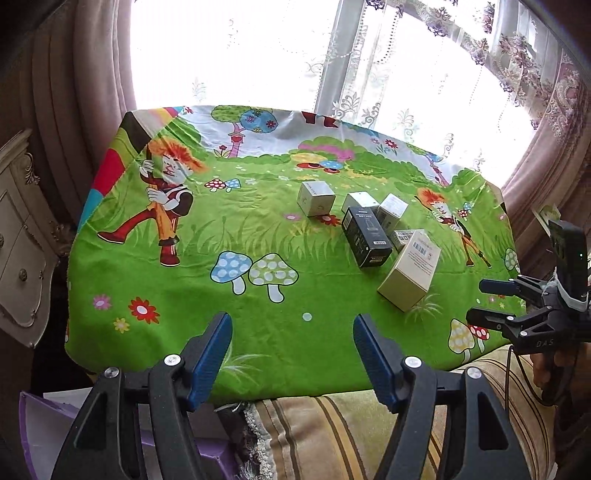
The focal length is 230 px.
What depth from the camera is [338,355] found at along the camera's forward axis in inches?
8.55

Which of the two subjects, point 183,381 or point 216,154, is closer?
point 183,381

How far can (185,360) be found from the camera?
7.6 cm

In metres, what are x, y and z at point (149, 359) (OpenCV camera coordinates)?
(-0.136, 0.100, 0.170)

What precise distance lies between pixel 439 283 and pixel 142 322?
1.318 feet

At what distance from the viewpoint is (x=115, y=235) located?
0.22m

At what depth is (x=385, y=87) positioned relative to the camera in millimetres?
501

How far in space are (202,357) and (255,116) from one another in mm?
601

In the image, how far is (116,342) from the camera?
161 millimetres

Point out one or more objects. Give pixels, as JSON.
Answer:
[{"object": "bright window", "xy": [258, 55]}]

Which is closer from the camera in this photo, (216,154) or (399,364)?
(399,364)

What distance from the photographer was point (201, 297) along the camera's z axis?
0.23 meters

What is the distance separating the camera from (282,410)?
0.17 metres

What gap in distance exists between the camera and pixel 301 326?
0.762ft

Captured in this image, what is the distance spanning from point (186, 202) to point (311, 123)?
16.15 inches

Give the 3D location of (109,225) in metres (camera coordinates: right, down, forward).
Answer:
(-0.233, -0.038, 0.220)

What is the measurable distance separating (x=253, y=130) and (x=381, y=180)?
0.33 m

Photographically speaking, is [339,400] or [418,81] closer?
[339,400]
